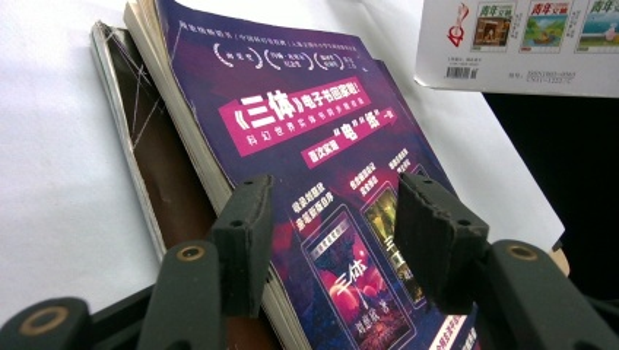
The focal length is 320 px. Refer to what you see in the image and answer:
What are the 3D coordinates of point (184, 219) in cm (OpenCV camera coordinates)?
(-4.9, 1.7, 12.3)

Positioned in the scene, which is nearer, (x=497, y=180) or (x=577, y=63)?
(x=577, y=63)

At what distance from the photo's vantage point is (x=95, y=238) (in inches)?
4.33

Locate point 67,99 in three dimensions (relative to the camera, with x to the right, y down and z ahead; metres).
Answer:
(-0.096, -0.030, 0.125)

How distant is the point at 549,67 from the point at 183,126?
0.27m

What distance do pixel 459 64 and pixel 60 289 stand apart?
0.29m

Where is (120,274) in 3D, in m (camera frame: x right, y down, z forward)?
(-0.066, 0.035, 0.109)

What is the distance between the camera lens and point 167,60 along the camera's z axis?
128mm

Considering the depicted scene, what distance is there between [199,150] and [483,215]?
29.3 centimetres

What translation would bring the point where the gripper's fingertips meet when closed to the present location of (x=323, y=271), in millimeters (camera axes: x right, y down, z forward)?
(-4, 33, 20)

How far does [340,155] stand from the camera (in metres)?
0.18

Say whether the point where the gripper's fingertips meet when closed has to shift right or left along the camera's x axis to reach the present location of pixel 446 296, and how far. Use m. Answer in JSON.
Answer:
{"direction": "right", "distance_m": 0.024}

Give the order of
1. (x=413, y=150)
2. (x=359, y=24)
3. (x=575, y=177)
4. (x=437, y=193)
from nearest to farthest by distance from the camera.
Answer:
(x=437, y=193), (x=413, y=150), (x=359, y=24), (x=575, y=177)

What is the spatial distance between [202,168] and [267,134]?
3.7 centimetres

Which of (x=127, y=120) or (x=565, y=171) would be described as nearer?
(x=127, y=120)

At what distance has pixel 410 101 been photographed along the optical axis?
1.072 feet

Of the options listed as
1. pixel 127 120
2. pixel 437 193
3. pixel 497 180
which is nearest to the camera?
pixel 437 193

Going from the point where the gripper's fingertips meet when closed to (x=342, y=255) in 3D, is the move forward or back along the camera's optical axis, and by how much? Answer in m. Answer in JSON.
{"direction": "forward", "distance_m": 0.031}

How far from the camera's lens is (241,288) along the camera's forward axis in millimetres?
73

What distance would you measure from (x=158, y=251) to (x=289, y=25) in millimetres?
203

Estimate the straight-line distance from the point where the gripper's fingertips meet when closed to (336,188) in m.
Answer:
0.05

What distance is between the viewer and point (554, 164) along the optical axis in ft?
2.17

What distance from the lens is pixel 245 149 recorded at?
0.14 meters

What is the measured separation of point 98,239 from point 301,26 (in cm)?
22.0

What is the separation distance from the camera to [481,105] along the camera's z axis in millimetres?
491

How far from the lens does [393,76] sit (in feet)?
1.08
